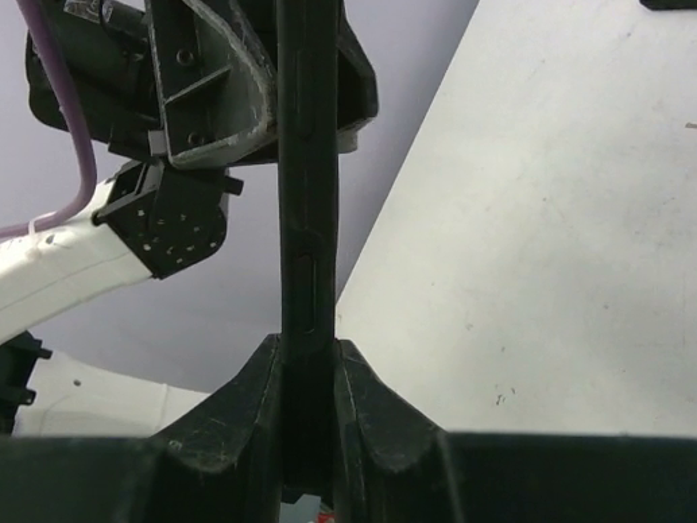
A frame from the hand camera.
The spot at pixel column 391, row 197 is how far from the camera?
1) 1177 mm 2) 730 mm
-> 2) 730 mm
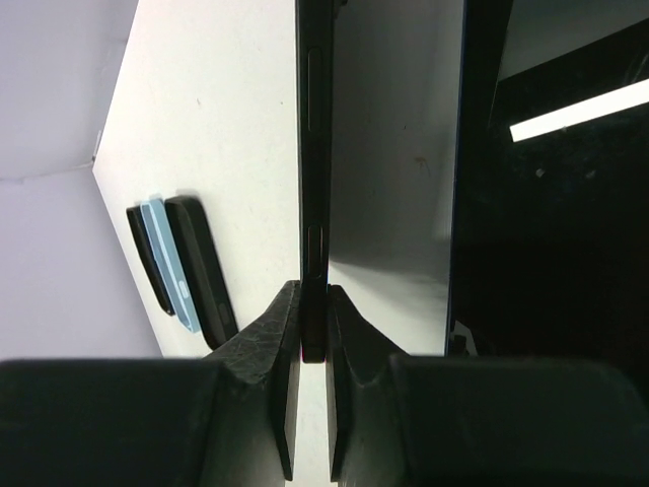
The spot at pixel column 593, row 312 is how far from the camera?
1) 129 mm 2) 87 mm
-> 2) 87 mm
